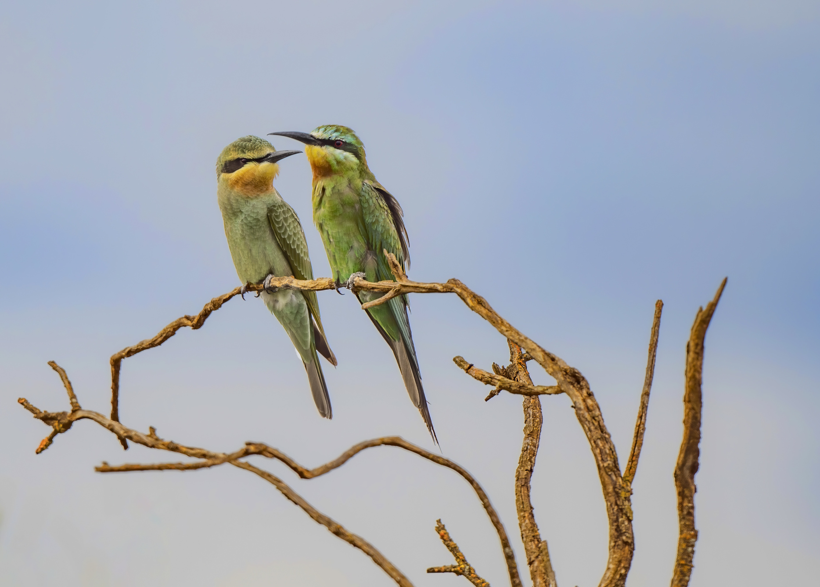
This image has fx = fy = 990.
Input: Depth of the green bird at (362,237) from the viewer (mm)?
Output: ~809 mm
Input: How far should the jaws open to grab the green bird at (362,237) (mm)?
Output: ~68 mm
Input: How much does the green bird at (362,237) measure along its longest side (mm)?
Output: ~270 mm
